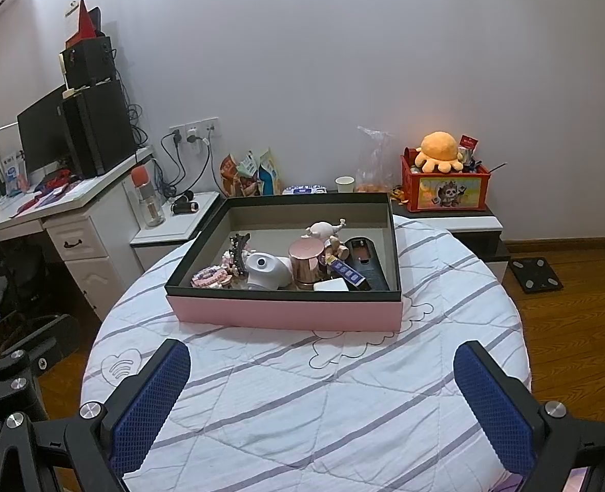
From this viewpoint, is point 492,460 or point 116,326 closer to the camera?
point 492,460

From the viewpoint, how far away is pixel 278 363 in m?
0.33

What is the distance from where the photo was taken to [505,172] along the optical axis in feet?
4.05

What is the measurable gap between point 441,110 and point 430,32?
0.34 metres

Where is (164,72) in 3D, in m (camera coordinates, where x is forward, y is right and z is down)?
(1.164, -0.627, -0.775)

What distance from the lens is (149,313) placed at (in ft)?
1.34

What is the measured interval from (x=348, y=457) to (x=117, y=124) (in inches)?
56.50

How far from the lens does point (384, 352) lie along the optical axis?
316mm

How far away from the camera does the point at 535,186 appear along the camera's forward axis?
124.1 cm

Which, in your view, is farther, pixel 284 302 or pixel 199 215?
pixel 199 215

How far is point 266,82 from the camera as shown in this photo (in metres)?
1.17

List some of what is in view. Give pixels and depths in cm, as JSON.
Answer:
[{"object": "remote", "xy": [367, 257], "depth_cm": 43.4}]

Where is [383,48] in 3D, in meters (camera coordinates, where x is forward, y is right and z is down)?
(1.036, 0.305, -0.778)

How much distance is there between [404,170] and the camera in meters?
1.20

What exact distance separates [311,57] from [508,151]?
3.152ft

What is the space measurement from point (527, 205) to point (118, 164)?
1.94 metres

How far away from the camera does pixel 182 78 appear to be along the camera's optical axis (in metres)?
1.18

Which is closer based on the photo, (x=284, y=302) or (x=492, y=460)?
(x=492, y=460)
